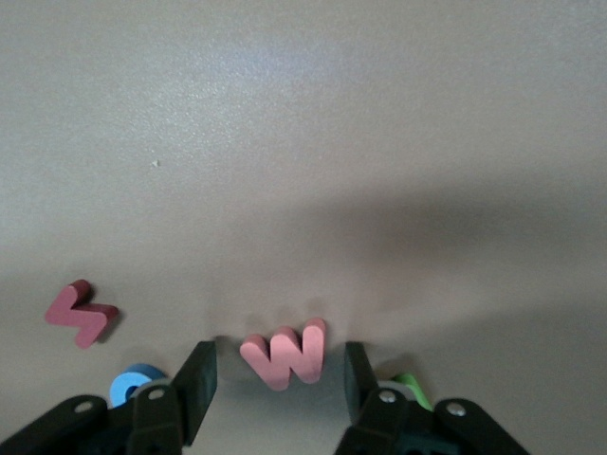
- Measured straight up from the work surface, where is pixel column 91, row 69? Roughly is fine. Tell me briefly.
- Pixel column 91, row 69 is 0 centimetres above the work surface.
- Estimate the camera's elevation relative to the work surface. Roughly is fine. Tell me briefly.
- The camera is 14 centimetres above the work surface.
